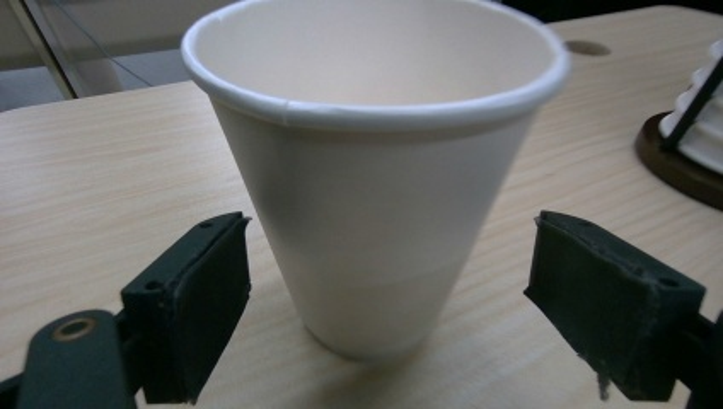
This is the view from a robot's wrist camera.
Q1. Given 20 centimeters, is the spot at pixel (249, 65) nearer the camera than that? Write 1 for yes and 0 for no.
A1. 1

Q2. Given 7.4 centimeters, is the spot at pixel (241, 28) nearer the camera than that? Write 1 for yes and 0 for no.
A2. 0

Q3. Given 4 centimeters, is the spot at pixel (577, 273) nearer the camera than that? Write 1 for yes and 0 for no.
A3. 0

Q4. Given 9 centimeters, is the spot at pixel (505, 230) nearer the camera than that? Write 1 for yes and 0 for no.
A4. 0

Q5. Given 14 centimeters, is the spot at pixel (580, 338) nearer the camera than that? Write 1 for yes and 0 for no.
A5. 1

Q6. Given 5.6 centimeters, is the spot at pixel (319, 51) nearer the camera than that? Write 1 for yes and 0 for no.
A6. 0

